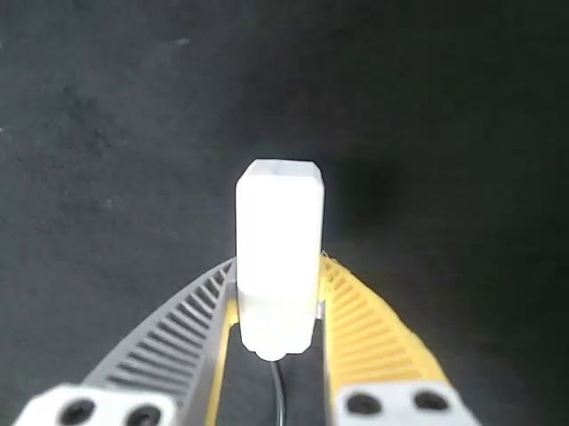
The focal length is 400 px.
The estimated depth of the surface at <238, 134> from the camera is 0.130 metres.
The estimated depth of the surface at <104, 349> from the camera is 0.162 metres.
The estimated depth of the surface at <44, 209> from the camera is 0.147 metres.
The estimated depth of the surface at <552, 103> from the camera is 0.118 metres.
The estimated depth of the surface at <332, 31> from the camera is 0.118 metres.
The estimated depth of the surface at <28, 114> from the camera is 0.137 metres.
